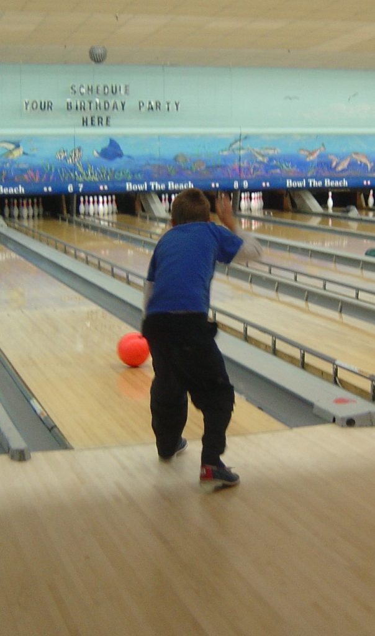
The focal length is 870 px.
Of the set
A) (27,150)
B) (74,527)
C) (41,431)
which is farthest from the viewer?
(27,150)

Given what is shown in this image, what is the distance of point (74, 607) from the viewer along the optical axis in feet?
6.63

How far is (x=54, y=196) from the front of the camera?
12953 mm

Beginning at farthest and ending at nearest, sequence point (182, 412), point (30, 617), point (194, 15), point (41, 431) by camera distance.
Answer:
point (194, 15)
point (41, 431)
point (182, 412)
point (30, 617)

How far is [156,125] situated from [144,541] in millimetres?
10124

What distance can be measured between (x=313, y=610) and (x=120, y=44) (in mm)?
7660

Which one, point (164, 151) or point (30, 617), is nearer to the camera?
point (30, 617)

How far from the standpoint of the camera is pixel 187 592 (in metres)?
2.10

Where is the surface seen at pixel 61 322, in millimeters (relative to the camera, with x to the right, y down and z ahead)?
(-830, 31, 5715)

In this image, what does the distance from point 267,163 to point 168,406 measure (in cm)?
1007

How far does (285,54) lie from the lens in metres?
10.3

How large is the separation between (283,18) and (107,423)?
4468mm

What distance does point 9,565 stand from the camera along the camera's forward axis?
2.24 m

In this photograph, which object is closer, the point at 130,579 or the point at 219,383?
the point at 130,579

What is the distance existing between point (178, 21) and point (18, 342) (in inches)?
134

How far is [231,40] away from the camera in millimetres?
8391

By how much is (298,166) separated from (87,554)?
1096 cm

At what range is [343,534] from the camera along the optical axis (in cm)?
246

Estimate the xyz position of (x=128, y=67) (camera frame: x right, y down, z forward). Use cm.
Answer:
(-79, -332, 1148)

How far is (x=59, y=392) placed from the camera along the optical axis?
416cm

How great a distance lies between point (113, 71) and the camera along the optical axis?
11.5 meters

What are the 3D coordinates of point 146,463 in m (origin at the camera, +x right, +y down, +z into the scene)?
(-0.15, 0.52, 3.08)
